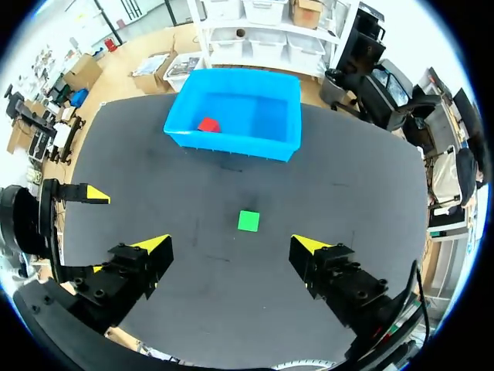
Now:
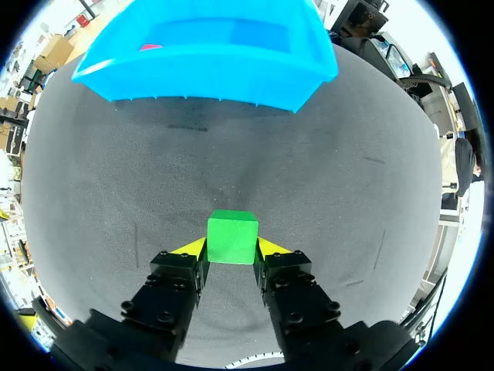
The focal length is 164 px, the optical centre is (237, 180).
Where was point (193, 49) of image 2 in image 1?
[240, 137]
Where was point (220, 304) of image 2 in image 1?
[242, 272]
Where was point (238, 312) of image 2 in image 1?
[253, 278]
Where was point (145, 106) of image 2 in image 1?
[206, 154]
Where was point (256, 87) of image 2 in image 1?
[267, 151]
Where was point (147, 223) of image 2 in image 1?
[205, 219]
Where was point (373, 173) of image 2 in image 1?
[339, 193]
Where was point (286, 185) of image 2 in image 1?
[282, 200]
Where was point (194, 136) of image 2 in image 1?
[235, 174]
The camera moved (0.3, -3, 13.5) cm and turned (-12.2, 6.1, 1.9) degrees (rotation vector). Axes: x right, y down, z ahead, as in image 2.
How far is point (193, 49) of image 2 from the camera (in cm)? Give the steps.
Same point in image 1: (240, 137)
Lens distortion: too large to triangulate
Depth: about 6.9 cm
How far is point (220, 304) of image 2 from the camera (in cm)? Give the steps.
Same point in image 1: (242, 272)
Lens distortion: too large to triangulate
Depth: about 13.0 cm
